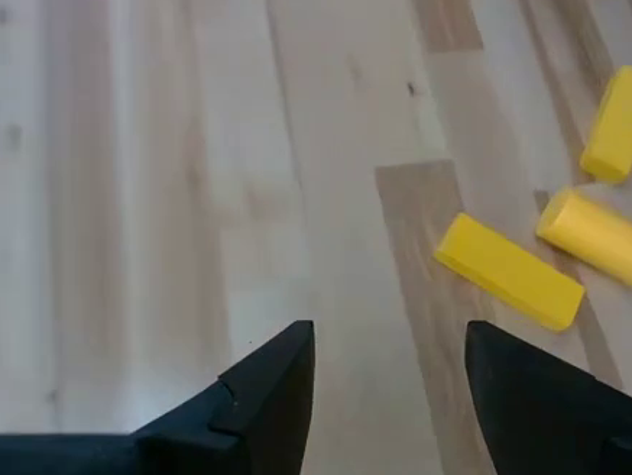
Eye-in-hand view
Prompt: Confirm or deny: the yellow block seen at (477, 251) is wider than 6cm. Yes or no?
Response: No.

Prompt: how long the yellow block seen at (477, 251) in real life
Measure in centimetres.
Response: 7.4cm.

